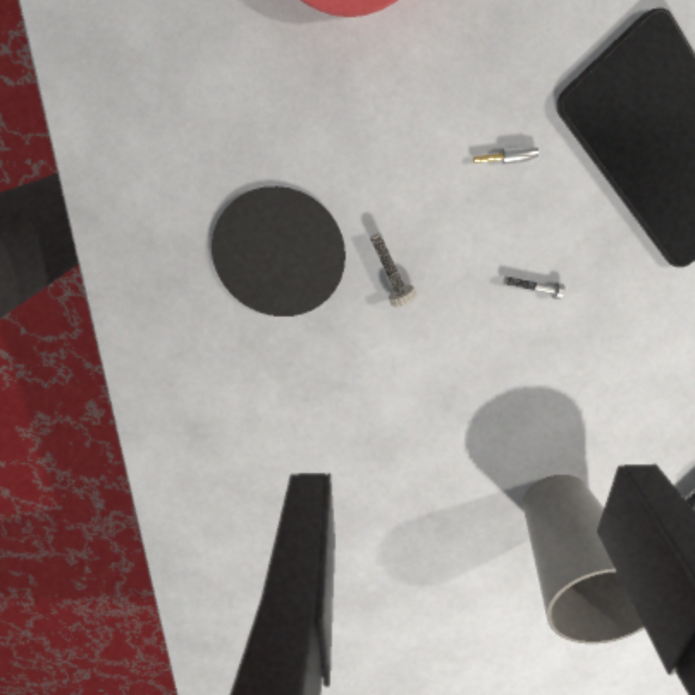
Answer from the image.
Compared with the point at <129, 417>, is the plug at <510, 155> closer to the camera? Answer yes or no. Yes.
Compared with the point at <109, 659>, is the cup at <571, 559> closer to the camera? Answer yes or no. Yes.
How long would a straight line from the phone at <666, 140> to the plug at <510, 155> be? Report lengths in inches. Somewhere around 3.6 in.
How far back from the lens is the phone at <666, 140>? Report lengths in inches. I'd say 11.7 in.
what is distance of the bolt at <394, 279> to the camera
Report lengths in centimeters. Looks like 33.8 cm.
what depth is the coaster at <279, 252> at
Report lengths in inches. Looks like 13.4 in.
